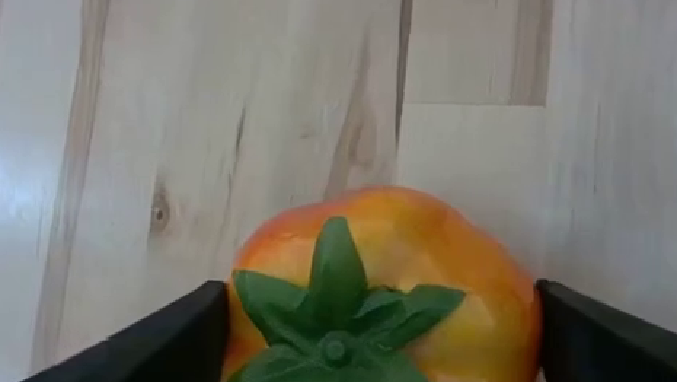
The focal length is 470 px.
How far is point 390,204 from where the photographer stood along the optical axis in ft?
0.326

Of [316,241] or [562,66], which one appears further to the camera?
[562,66]

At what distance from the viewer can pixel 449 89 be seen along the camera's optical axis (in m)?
0.145

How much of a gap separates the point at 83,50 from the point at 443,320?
168 millimetres

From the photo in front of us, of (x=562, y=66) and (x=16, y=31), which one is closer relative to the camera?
(x=562, y=66)

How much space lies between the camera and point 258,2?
0.166 m

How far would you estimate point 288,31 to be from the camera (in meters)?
0.161

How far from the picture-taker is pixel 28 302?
0.561ft

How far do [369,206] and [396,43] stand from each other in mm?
73

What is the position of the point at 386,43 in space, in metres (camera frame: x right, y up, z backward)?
(0.015, 0.047, -0.152)

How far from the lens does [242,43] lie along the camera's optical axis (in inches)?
6.49

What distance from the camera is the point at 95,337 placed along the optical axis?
0.532ft

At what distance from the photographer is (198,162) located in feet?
0.532

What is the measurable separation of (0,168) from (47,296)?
0.055 meters

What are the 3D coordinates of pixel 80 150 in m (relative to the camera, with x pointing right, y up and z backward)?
(-0.095, 0.015, -0.175)

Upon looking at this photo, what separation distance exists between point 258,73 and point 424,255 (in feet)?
0.318

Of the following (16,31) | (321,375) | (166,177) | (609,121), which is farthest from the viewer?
(16,31)

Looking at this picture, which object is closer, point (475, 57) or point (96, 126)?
point (475, 57)

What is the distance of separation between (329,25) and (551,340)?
0.115m

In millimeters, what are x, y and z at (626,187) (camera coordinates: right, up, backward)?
(79, 1, -129)

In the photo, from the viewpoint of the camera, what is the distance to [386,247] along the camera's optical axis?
3.63 inches

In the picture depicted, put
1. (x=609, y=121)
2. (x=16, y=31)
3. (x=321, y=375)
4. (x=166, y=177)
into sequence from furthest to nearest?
(x=16, y=31) → (x=166, y=177) → (x=609, y=121) → (x=321, y=375)

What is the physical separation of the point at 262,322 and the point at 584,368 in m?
0.060
